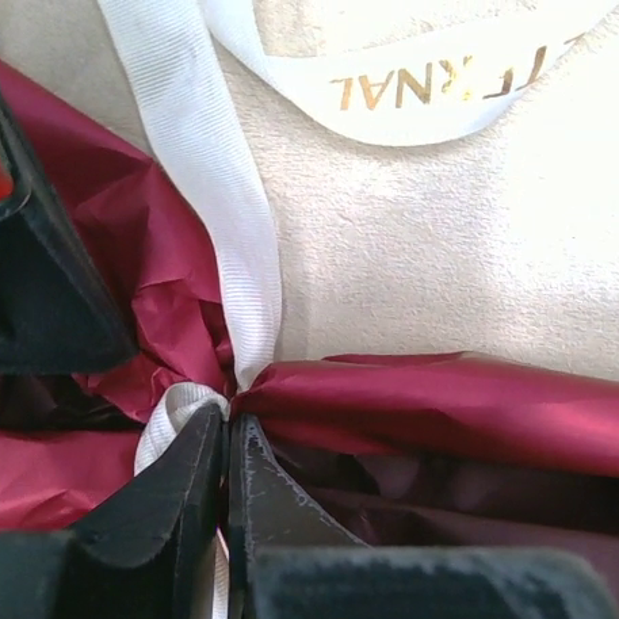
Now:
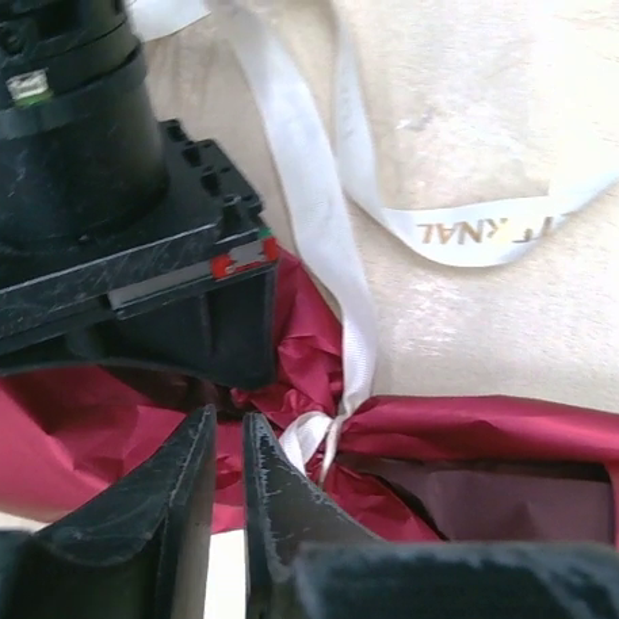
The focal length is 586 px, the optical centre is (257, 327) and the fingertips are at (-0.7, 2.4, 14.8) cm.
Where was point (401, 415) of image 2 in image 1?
[314, 394]
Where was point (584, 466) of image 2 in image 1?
[597, 482]
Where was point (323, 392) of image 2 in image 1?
[205, 362]
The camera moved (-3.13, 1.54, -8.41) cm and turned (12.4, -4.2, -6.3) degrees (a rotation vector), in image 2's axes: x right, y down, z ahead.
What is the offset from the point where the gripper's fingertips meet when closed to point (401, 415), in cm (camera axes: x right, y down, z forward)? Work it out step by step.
Match in image 1: (314, 394)
Lens distortion: small
Corrected for the turn = (314, 394) rotated by (-12.4, 4.2, 6.3) degrees = (346, 538)
Parallax in y = 538 - 415 = 123 px
Pixels from centre = 538 - 327 = 211 px
Depth = (focal length * move down - pixels from centre * move ahead) / parallax = (586 * 1.54 - 211 * (-8.41)) / 123 = (902.44 - (-1774.51)) / 123 = 2676.95 / 123 = 21.8 cm
Right of the camera = (x - centre x) * depth / focal length = (401 - 257) * 21.8 / 586 = 5.4 cm
Down from the camera = (y - centre y) * depth / focal length = (415 - 327) * 21.8 / 586 = 3.3 cm
From the fingertips = (right, down, depth) - fingertips = (5.4, 3.3, 21.8) - (-0.7, 2.4, 14.8) = (6.1, 0.9, 7.0) cm
Would the fingertips close on that exact spot? no
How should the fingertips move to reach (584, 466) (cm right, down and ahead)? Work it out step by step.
Match in image 1: (597, 482)
Lens distortion: small
Corrected for the turn = (597, 482) rotated by (-12.4, 4.2, 6.3) degrees = (665, 686)
Parallax in y = 686 - 466 = 220 px
Pixels from centre = 686 - 327 = 359 px
Depth = (focal length * move down - pixels from centre * move ahead) / parallax = (586 * 1.54 - 359 * (-8.41)) / 220 = (902.44 - (-3019.19)) / 220 = 3921.63 / 220 = 17.8 cm
Right of the camera = (x - centre x) * depth / focal length = (584 - 257) * 17.8 / 586 = 9.9 cm
Down from the camera = (y - centre y) * depth / focal length = (466 - 327) * 17.8 / 586 = 4.2 cm
From the fingertips = (right, down, depth) - fingertips = (9.9, 4.2, 17.8) - (-0.7, 2.4, 14.8) = (10.6, 1.8, 3.0) cm
Would the fingertips close on that exact spot? no
